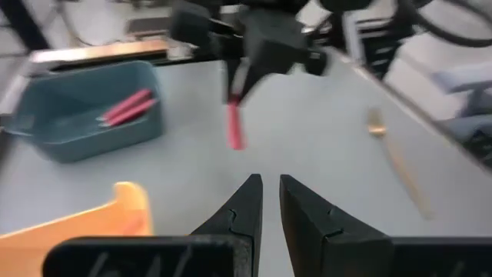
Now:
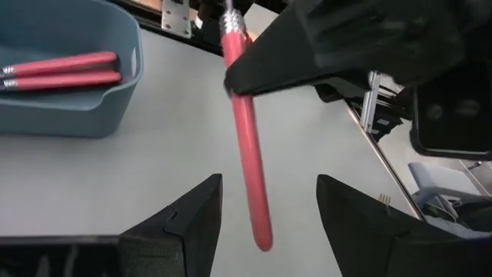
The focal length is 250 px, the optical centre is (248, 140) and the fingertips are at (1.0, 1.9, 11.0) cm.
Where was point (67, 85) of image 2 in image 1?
[132, 115]
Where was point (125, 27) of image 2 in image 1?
[146, 71]
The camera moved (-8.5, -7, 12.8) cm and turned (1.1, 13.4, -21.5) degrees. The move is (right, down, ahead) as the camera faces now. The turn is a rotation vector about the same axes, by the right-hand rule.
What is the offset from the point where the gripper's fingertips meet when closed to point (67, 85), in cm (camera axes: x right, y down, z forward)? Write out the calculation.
Same point in image 1: (132, 115)
Lens distortion: small
Without the rotation = (132, 115) rotated by (-1.1, -13.4, 21.5) degrees = (73, 58)
Shift in y = 58 - 85 = -27 px
Pixels from centre = 58 - 140 = -82 px
Depth = (focal length * move down - pixels from centre * move ahead) / shift = (250 * (-7) - (-82) * 12.8) / (-27) = (-1750 - (-1049.6)) / (-27) = -700.4 / (-27) = 25.9 cm
Right of the camera ~ -19.0 cm
Down from the camera ~ -5.8 cm
Offset = (right, down, depth) - fingertips = (-19.0, -5.8, 25.9) - (1.0, 1.9, 11.0) = (-20.0, -7.7, 14.9) cm
Would closing now pinch that exact spot? no
